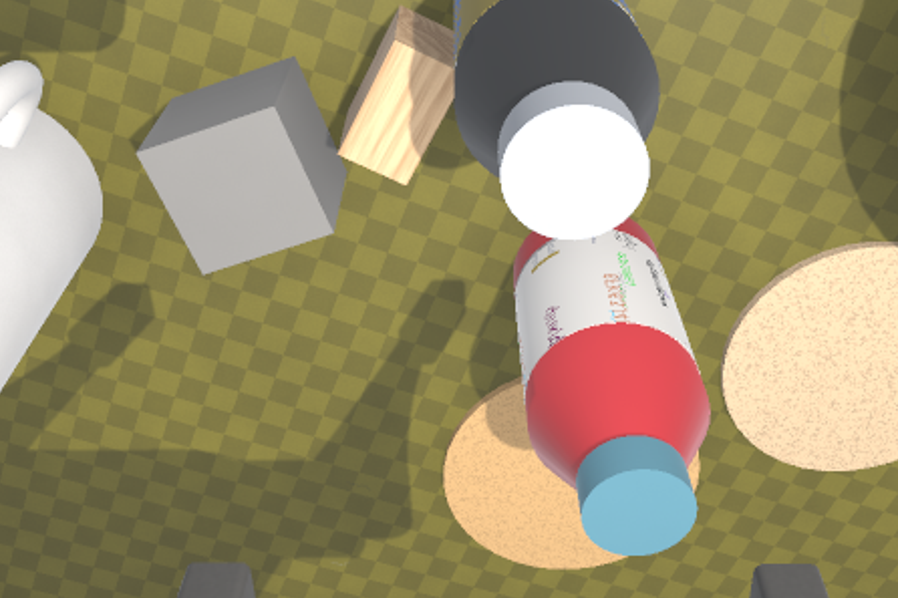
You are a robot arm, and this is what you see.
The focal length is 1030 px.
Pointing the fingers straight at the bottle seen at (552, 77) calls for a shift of 11 mm right and 31 mm up.
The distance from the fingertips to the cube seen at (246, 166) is 193 mm.
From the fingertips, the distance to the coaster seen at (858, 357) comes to 290 mm.
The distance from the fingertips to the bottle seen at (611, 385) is 149 mm.
